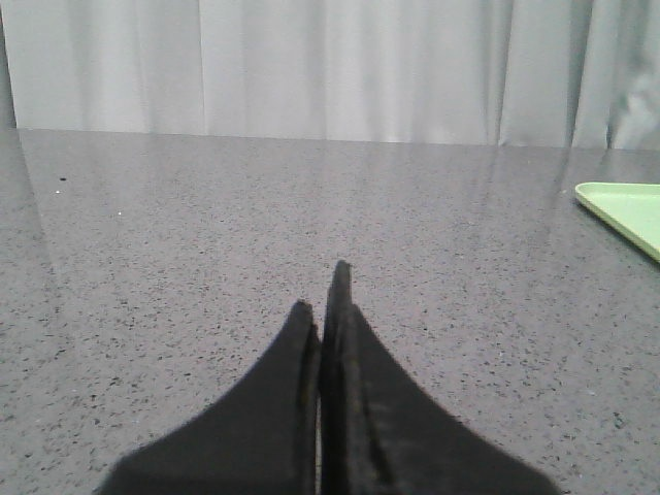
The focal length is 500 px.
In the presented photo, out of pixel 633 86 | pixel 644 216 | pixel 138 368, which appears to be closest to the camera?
pixel 138 368

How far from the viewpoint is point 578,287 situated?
0.347 m

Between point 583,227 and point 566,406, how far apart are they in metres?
0.255

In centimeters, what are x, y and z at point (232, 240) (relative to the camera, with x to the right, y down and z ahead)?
(-7.9, 1.3, 40.6)

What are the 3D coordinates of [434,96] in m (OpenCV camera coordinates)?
(0.152, -0.187, 0.741)

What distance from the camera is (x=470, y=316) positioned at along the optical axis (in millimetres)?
310

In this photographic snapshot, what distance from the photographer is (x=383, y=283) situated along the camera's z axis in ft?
1.137

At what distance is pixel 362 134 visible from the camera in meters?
0.765

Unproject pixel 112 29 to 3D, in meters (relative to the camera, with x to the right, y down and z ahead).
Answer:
(-0.308, -0.276, 0.720)

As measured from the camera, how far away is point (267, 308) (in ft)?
1.022

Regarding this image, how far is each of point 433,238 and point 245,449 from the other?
0.368m

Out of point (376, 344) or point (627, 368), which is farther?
point (627, 368)

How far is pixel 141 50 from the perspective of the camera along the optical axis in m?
0.728

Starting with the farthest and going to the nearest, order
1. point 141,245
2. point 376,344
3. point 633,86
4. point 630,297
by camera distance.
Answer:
point 633,86 → point 141,245 → point 630,297 → point 376,344

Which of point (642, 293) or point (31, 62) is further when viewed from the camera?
point (31, 62)

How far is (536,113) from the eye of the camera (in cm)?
74.3

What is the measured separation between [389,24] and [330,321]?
66.1 cm

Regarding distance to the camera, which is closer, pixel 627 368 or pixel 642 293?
pixel 627 368

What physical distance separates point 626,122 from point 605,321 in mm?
560

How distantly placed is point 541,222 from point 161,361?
0.350 metres

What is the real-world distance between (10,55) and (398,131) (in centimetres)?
57.7

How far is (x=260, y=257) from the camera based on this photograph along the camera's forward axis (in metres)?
0.379

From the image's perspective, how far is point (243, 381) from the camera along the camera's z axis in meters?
0.083
